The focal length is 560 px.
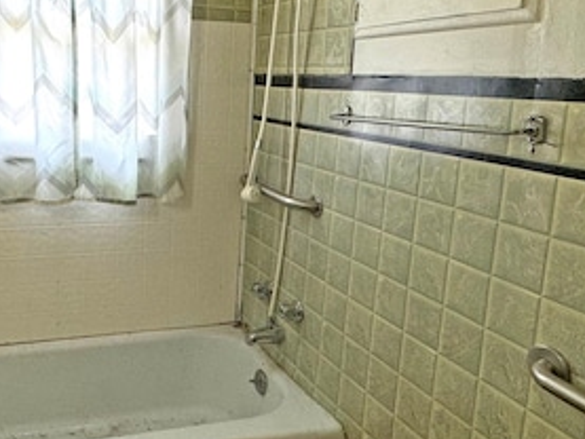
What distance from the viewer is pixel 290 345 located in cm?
205

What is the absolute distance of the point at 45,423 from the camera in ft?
6.54

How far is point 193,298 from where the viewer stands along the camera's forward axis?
2.30 meters

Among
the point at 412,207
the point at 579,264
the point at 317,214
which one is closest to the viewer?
the point at 579,264

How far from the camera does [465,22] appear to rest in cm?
132

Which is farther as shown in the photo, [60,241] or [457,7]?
[60,241]

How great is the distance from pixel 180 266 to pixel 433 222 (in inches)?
44.0

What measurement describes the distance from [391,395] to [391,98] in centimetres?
78

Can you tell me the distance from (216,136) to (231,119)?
3.5 inches

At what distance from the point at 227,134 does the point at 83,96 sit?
0.62m

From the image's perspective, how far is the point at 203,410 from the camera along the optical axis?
2257mm

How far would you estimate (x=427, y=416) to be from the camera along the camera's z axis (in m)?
1.52

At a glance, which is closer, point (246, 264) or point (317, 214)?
point (317, 214)

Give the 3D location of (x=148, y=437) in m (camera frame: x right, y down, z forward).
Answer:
(-0.41, 0.60, 1.57)

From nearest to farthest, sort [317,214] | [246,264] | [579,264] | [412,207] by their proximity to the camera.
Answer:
[579,264], [412,207], [317,214], [246,264]

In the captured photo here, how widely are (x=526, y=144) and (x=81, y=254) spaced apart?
4.92ft

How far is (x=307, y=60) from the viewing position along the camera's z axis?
188 centimetres

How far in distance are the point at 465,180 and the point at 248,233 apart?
111 centimetres

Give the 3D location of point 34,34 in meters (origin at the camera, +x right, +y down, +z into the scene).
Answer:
(-0.84, -0.61, 1.65)

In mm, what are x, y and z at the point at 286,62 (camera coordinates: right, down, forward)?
(-35, -561, 1992)

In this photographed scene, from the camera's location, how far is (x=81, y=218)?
1.99 meters

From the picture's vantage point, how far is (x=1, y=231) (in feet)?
6.09

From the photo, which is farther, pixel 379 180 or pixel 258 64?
pixel 258 64
